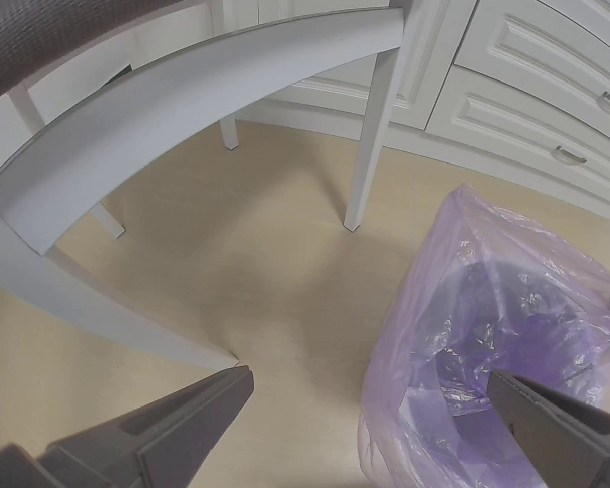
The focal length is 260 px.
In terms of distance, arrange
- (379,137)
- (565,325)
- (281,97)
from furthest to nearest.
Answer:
(281,97) > (379,137) > (565,325)

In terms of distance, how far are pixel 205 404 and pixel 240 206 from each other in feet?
1.647

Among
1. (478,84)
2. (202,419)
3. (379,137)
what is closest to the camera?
(202,419)

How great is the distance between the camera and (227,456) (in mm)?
323

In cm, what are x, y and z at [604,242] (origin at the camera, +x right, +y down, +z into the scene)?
(92.0, -0.6, 47.4)

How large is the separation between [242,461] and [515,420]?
40.4cm

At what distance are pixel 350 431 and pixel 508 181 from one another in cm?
74.0

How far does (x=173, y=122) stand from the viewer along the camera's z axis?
11.2cm

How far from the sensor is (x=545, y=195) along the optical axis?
56.2 centimetres

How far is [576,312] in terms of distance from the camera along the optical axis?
6.53 inches

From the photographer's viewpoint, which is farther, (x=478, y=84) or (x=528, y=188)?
(x=528, y=188)

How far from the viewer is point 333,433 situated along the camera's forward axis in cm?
33.4

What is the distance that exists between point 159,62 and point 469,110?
0.601 metres

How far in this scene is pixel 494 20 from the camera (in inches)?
11.39

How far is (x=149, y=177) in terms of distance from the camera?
1.971 ft

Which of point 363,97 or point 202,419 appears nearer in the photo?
point 202,419

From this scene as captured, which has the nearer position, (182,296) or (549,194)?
(182,296)

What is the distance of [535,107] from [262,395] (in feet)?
2.539

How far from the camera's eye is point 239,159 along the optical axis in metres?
0.620

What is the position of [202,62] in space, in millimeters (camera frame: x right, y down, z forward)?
(-51, -82, 106)

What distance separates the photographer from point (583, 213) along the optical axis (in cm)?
53.0

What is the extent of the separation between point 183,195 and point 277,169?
0.218 metres

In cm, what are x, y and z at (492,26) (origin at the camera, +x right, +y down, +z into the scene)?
(31.0, -40.2, 30.0)
